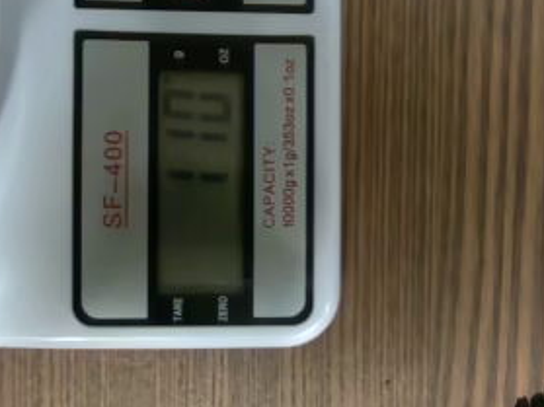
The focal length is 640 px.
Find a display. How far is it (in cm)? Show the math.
Pixel: (201, 191)
Edges: (200, 73), (200, 293)
Apparent size = 293 - 73 = 220 px
Physical size ≈ 5.1 cm
Distance from the camera = focal length · physical size / apparent size = 640 · 5.1 / 220 = 14.8 cm
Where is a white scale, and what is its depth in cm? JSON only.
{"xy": [90, 203], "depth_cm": 14.6}
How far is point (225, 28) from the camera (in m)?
0.15
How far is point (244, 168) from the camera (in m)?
0.15
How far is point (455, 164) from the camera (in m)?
0.16
